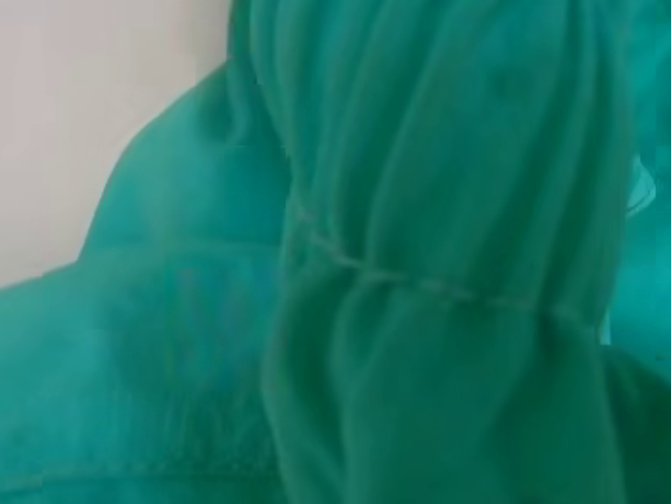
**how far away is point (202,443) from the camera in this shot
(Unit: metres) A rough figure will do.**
Around 0.11 m.

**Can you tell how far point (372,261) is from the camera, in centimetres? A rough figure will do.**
It's roughly 7 cm from the lens.

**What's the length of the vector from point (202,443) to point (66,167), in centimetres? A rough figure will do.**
Straight line: 10 cm.

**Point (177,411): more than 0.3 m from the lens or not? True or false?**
false

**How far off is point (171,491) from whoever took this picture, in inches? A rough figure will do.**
Its depth is about 4 in.

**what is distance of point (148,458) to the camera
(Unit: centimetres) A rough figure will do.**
About 12 cm.

